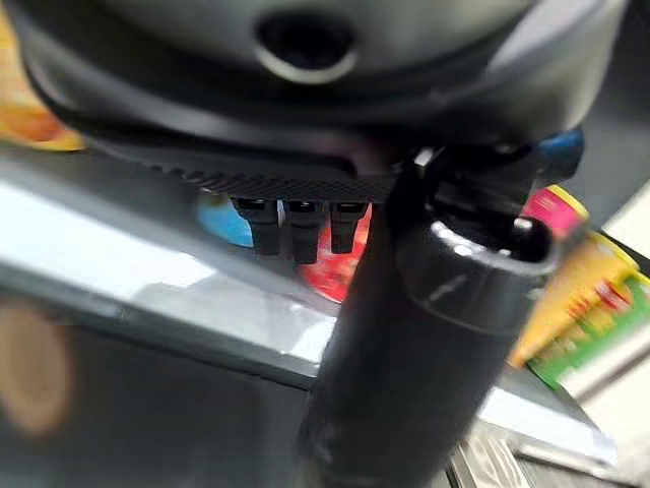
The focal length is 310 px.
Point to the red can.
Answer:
(341,276)

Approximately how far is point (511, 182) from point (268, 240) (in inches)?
4.51

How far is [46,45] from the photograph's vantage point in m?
0.040

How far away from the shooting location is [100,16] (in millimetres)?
39

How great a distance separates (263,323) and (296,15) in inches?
7.88

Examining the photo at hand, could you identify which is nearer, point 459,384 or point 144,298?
point 459,384

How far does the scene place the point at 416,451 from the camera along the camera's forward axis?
7.1 centimetres

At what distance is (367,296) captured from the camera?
65mm

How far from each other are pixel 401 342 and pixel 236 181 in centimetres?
5.1

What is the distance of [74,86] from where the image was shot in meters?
0.045

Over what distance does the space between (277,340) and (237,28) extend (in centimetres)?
20.7

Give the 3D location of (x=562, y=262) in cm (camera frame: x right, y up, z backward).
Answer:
(27.5, -0.7, -37.3)

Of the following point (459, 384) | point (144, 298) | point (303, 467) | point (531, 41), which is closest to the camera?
point (531, 41)

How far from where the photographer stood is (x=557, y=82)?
45 mm

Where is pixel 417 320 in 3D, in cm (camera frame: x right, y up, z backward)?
(1.5, -1.2, -5.7)

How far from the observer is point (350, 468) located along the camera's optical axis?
77 mm

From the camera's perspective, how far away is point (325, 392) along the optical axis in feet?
0.254

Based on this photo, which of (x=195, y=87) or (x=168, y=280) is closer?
(x=195, y=87)
